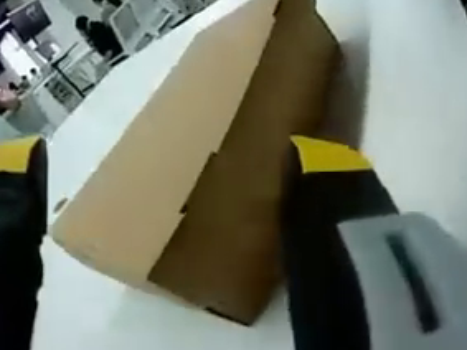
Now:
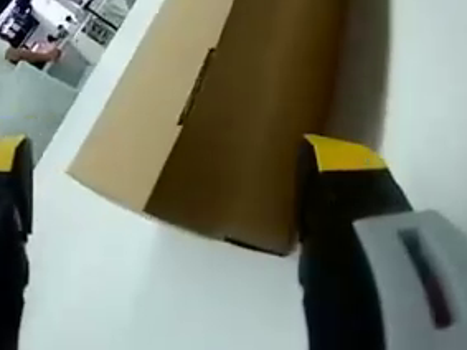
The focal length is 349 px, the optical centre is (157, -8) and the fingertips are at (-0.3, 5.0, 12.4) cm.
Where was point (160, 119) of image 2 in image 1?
[158, 202]
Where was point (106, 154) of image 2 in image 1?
[94, 223]
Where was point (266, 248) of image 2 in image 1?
[240, 318]
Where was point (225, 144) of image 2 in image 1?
[215, 226]
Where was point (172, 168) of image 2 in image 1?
[169, 250]
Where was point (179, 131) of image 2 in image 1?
[180, 218]
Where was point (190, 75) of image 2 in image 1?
[191, 170]
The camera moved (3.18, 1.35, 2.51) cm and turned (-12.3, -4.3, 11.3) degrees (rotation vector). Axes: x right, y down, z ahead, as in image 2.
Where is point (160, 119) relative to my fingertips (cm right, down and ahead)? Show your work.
Same point in image 1: (158, 202)
Lens distortion: too large to triangulate
Depth by eye ≈ 16.4 cm
Right of the camera ≈ 0.2 cm
Down from the camera ≈ 6.3 cm
From the fingertips = (right, down, depth) - fingertips = (0.2, 6.3, 16.4) - (-0.3, 5.0, 12.4) = (0.5, 1.3, 4.0) cm
Between the fingers? no
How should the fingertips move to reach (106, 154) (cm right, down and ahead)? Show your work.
Same point in image 1: (94, 223)
Lens distortion: large, but it has little effect on this depth
Corrected for the turn = (94, 223) rotated by (12.3, 4.3, -11.3) degrees = (160, 131)
Disparity in x = 160 - 106 = 54 px
Pixels from centre = 160 - 157 = 3 px
Depth = (focal length * move right - pixels from centre * move ahead) / disparity = (349 * 3.18 - 3 * 2.51) / 54 = (1109.82 - 7.53) / 54 = 1102.29 / 54 = 20.4 cm
Right of the camera ≈ -3.3 cm
Down from the camera ≈ 10.3 cm
From the fingertips = (right, down, depth) - fingertips = (-3.3, 10.3, 20.4) - (-0.3, 5.0, 12.4) = (-3.0, 5.3, 8.0) cm
Between the fingers? no
